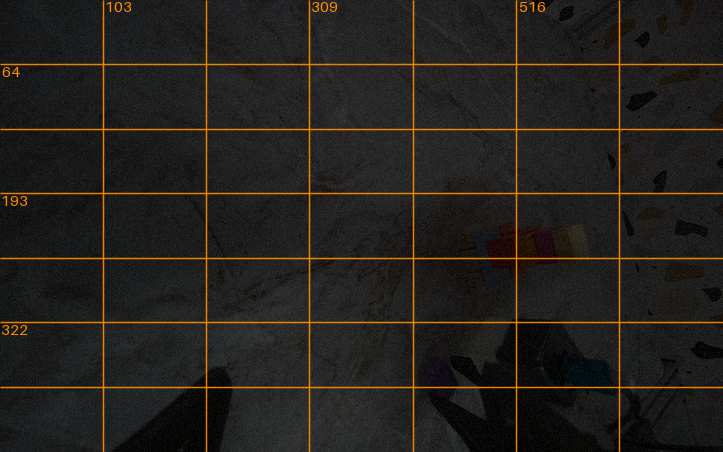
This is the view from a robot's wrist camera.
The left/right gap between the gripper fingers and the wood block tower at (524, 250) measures 16.5 centimeters to the right.
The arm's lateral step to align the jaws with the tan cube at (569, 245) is 18.8 centimeters to the right.
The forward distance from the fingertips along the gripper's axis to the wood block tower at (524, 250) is 15.6 centimeters.
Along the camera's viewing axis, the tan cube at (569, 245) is 22.6 centimeters out.
